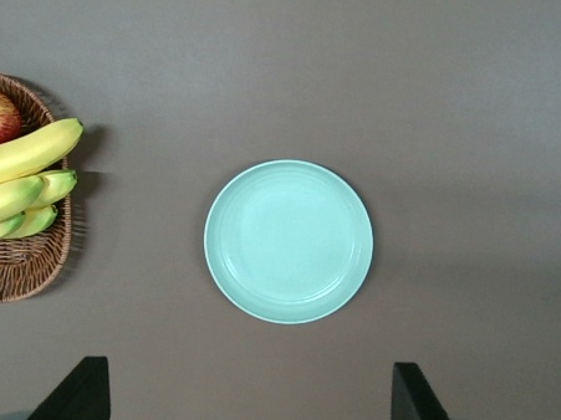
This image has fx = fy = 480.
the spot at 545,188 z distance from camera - 56.2 centimetres.
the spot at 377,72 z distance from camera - 55.0 centimetres.
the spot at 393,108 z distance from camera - 55.7 centimetres.
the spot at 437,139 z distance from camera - 56.0 centimetres.
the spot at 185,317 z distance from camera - 62.0 centimetres.
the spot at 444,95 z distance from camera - 55.0 centimetres.
